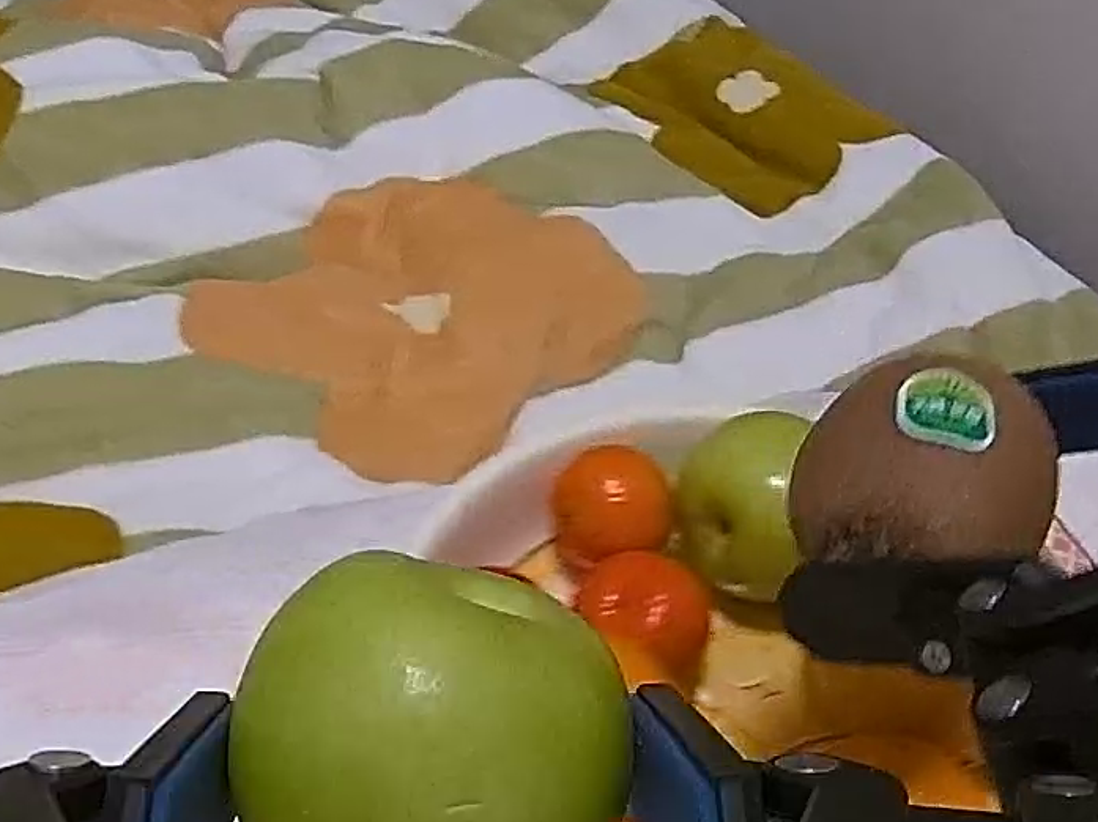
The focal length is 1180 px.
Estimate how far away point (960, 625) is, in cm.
15.5
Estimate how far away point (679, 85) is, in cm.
91.2
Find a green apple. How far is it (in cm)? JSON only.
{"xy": [426, 723], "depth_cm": 12.4}
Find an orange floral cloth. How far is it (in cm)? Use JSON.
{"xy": [435, 304], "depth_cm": 70.7}
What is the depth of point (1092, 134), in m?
0.901
